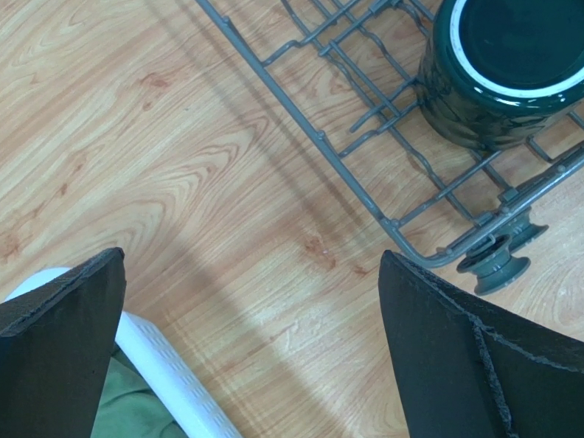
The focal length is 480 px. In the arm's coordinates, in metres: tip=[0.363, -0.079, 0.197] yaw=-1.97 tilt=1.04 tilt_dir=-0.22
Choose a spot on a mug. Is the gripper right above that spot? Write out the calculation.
Mug: at (530, 29)
Spot straight below the gripper: (331, 269)
Offset right in the picture: about 0.107 m
Offset up in the picture: about 0.111 m
Picture right, in the arm's axes = (cos(yaw), sin(yaw)) = (cos(-1.97), sin(-1.97)) = (-0.389, -0.921)
Picture up, in the arm's axes = (-sin(yaw), cos(yaw)) = (0.921, -0.389)
Move = offset right * picture right + offset up * picture up = 0.107 * (-0.389, -0.921) + 0.111 * (0.921, -0.389) = (0.061, -0.142) m
Goal = tip + move = (0.363, -0.079) + (0.061, -0.142) = (0.424, -0.221) m
Length of the move = sqrt(0.061^2 + (-0.142)^2) = 0.155 m
Lined up (within 0.02 m)? 0.155 >= 0.02, so no
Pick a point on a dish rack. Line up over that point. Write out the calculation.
Dish rack: at (498, 231)
Spot straight below the gripper: (331, 269)
Offset right in the picture: about 0.091 m
Offset up in the picture: about 0.019 m
Picture right, in the arm's axes = (cos(yaw), sin(yaw)) = (cos(-1.97), sin(-1.97)) = (-0.389, -0.921)
Picture up, in the arm's axes = (-sin(yaw), cos(yaw)) = (0.921, -0.389)
Move = offset right * picture right + offset up * picture up = 0.091 * (-0.389, -0.921) + 0.019 * (0.921, -0.389) = (-0.018, -0.091) m
Goal = tip + move = (0.363, -0.079) + (-0.018, -0.091) = (0.345, -0.170) m
Length of the move = sqrt((-0.018)^2 + (-0.091)^2) = 0.093 m
Lined up already (within 0.02 m)? 0.093 >= 0.02, so no
